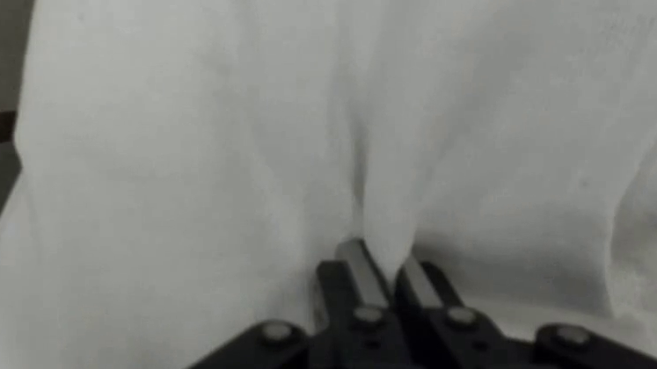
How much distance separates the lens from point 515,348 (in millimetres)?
127

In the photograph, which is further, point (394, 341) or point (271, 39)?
point (271, 39)

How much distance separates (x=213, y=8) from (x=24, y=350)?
0.360 ft

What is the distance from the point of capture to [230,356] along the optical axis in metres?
0.11

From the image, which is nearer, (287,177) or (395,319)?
(395,319)

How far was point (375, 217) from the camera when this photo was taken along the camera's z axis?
167 mm

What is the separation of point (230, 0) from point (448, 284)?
0.294 feet

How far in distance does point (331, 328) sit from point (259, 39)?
0.08 metres

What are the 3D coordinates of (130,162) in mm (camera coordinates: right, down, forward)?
(-52, -6, 166)

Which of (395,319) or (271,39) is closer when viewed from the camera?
(395,319)

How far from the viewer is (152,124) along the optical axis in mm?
166

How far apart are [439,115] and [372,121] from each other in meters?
0.02

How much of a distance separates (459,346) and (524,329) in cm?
5.8

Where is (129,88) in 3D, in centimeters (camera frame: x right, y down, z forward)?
(-5.2, -2.5, 16.5)

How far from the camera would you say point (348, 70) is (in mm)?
168

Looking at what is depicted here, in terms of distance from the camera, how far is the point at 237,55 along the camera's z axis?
0.17m

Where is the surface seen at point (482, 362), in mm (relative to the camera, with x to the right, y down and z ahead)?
(27, 32, 116)

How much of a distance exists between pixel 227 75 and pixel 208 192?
0.03 metres

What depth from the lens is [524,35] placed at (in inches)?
6.52

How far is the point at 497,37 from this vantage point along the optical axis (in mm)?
164

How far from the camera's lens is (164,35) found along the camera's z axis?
0.542ft
